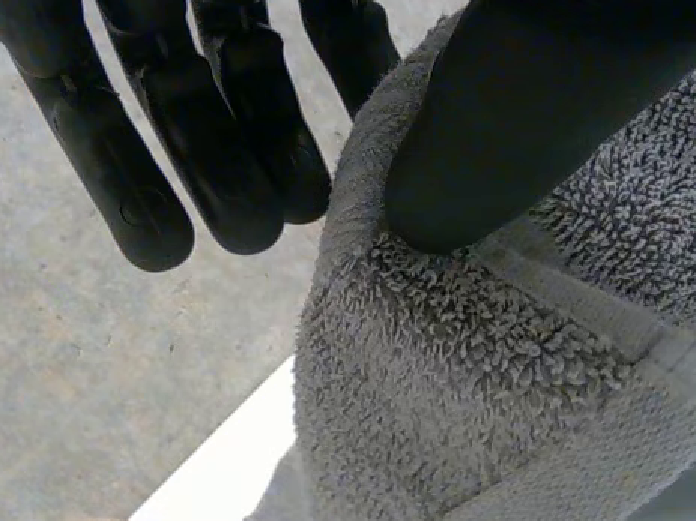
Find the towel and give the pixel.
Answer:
(478, 392)

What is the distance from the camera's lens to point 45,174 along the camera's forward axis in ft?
1.903

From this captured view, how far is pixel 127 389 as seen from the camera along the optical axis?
0.607 metres

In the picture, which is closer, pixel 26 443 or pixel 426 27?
pixel 26 443

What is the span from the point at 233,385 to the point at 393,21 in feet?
1.579

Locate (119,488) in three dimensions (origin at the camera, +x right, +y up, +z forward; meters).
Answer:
(-0.239, -0.239, 0.602)

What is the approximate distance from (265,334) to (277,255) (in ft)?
0.295

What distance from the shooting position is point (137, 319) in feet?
2.009

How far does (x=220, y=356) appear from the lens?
0.645m

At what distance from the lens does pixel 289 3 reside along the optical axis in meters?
0.685

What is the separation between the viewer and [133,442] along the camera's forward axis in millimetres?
608

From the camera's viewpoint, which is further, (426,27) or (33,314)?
(426,27)

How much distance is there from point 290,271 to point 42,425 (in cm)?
30.5

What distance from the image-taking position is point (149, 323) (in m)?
0.617

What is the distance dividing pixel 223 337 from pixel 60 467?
0.209 meters

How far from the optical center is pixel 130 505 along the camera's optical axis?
605 millimetres

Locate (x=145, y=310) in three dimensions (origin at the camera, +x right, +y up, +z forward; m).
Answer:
(-0.216, -0.053, 0.615)
